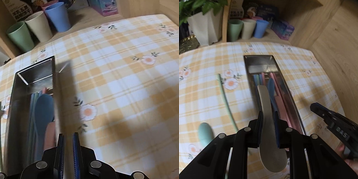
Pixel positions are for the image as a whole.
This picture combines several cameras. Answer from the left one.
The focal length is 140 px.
How far is the surface at 39,135 from where the picture was taken? (in metres)
Answer:
~0.192 m
I'm trying to figure out if the surface at 153,146 or the surface at 129,62 is closer to the camera. Which?
Answer:
the surface at 153,146
What's the depth of the surface at 56,25 in this frame? (in metres)
Answer:
~0.440 m
